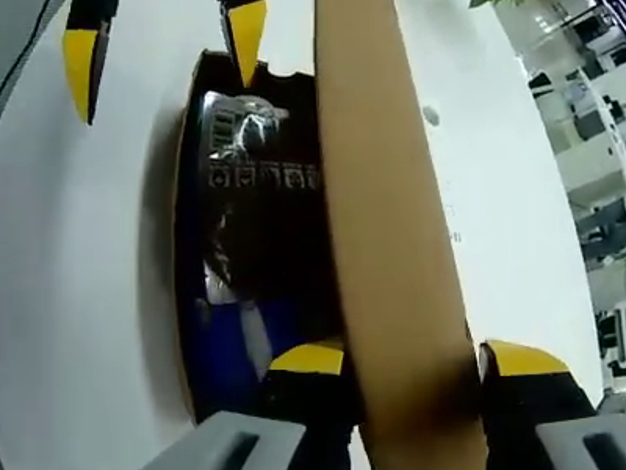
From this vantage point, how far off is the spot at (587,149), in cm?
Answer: 217.9 cm
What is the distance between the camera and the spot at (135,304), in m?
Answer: 0.246 m
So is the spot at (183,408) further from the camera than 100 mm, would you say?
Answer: yep
